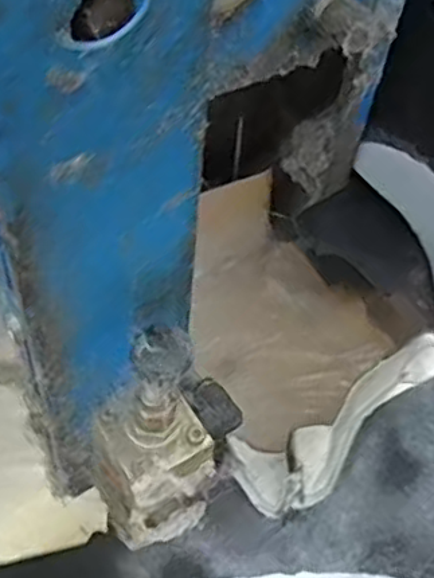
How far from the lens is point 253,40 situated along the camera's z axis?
1.585ft

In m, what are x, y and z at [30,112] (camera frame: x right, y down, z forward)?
(-0.041, -0.039, 0.162)

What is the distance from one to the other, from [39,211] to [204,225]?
0.542 meters

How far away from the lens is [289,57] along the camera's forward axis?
20.38 inches

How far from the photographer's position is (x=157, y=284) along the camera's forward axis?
0.816 ft

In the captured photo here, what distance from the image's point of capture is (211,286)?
762 millimetres

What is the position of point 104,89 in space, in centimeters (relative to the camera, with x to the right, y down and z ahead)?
(-2.6, -4.6, 16.9)

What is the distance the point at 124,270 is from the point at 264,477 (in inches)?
11.97

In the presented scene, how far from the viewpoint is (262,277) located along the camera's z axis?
77.2 centimetres

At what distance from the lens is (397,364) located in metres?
0.475

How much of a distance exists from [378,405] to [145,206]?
0.294m

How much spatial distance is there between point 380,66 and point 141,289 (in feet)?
1.364

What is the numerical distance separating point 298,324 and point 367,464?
1.032 ft

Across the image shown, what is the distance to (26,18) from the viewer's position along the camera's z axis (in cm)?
14.3

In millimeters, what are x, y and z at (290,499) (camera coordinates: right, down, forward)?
(43, 125, 475)

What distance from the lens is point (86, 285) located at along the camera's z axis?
226 millimetres

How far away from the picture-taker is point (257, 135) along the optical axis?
736mm

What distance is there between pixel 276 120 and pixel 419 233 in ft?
0.559
